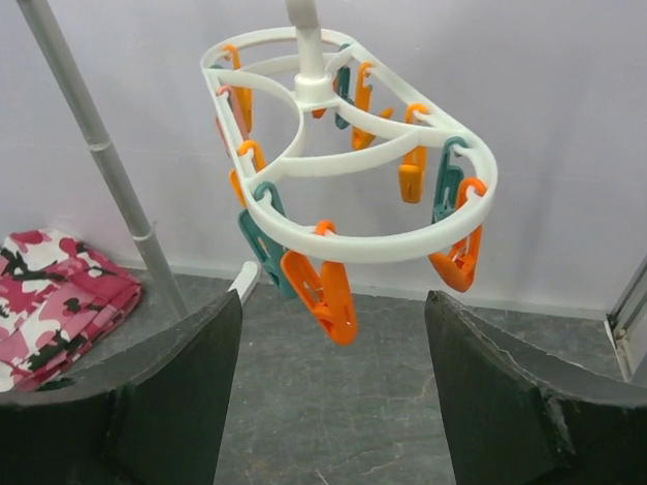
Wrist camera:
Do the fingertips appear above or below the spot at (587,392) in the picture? Above.
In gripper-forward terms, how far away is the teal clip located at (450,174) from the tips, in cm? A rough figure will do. 11 cm.
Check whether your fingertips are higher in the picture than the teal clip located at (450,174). No.
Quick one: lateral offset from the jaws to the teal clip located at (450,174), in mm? 65 mm right.
